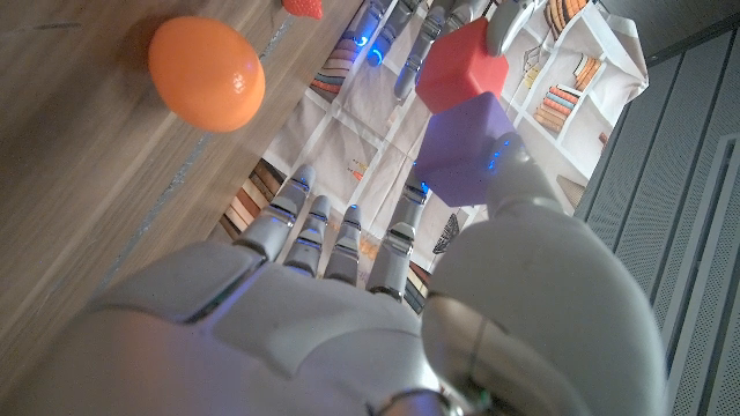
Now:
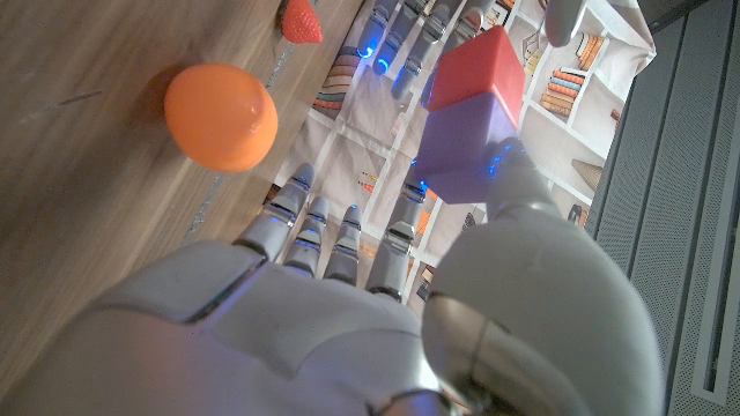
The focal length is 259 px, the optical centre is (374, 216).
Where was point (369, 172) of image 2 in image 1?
[360, 160]
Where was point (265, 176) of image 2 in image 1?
[253, 148]
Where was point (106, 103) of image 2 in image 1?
[87, 37]
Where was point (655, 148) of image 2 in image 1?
[637, 177]
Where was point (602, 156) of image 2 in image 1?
[586, 176]
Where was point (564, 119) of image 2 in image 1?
[555, 135]
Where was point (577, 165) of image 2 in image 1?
[562, 181]
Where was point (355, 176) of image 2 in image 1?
[345, 162]
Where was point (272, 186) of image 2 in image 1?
[260, 160]
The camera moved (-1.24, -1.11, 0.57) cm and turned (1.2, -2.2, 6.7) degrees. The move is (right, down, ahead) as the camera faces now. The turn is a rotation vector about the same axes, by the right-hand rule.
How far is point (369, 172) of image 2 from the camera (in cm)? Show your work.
In image 1: (360, 160)
Lens distortion: small
Without the rotation = (360, 160) rotated by (-1.2, 2.2, -6.7) degrees = (364, 167)
Shift in x = 364 - 369 = -5 px, too small to triangulate
Depth ≈ 63.1 cm
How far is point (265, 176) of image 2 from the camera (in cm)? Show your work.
In image 1: (253, 148)
Lens distortion: small
Without the rotation = (253, 148) rotated by (-1.2, 2.2, -6.7) degrees = (259, 169)
Shift in y = 169 - 176 = -7 px, too small to triangulate
Depth ≈ 49.7 cm
